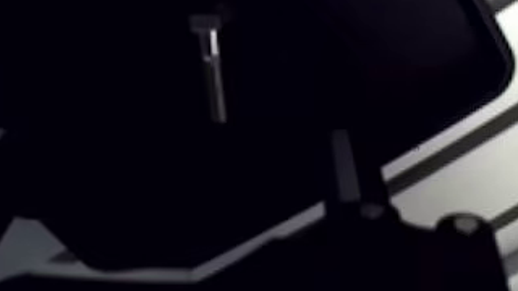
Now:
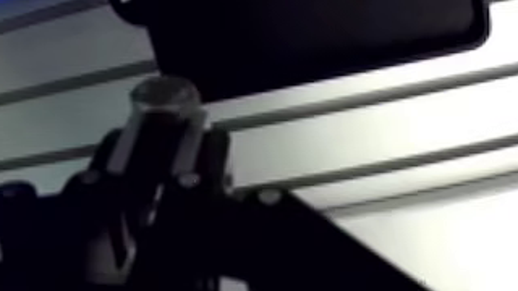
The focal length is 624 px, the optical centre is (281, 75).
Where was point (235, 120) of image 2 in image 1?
[215, 271]
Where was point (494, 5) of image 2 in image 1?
[505, 12]
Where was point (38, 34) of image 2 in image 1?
out of view
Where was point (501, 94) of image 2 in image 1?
out of view
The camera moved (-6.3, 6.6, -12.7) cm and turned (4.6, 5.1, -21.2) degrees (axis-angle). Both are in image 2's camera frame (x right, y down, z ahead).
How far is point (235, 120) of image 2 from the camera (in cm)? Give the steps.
In image 1: (215, 271)
Lens distortion: too large to triangulate
Depth ≈ 40.5 cm
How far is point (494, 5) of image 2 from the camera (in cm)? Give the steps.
In image 1: (505, 12)
Lens distortion: too large to triangulate
Depth ≈ 36.4 cm
